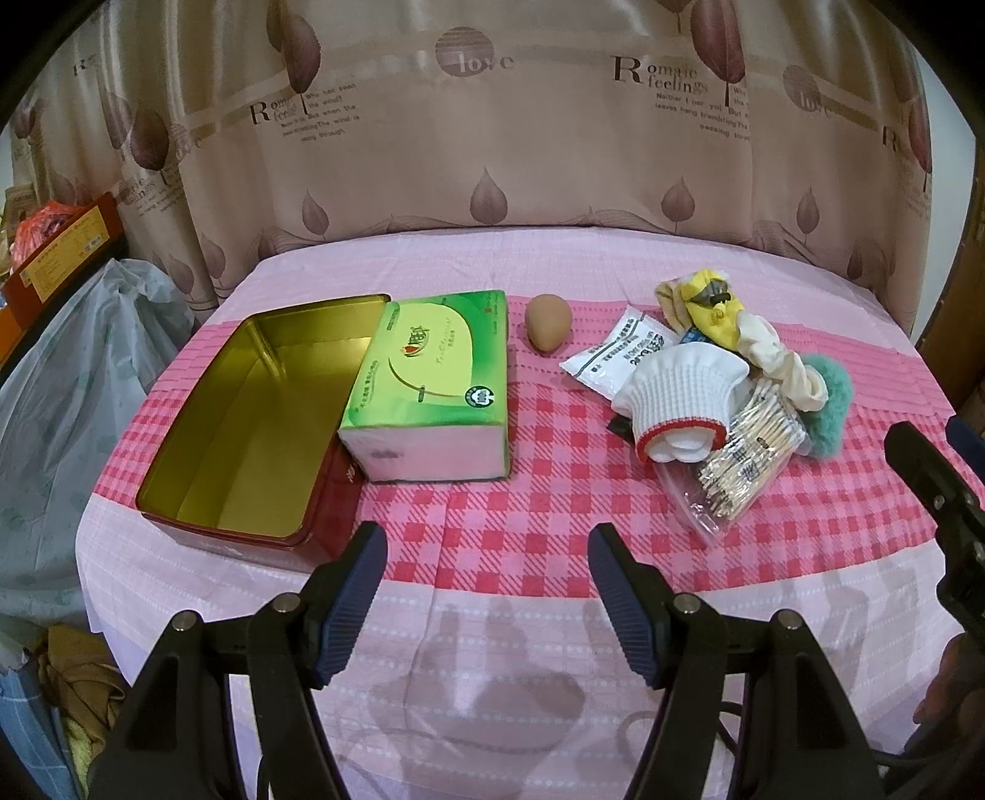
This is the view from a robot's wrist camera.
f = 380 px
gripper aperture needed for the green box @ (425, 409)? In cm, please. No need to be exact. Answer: 9 cm.
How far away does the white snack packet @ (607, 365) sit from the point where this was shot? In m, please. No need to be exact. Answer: 0.28 m.
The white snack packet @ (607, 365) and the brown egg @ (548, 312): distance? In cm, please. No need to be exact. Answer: 7 cm.
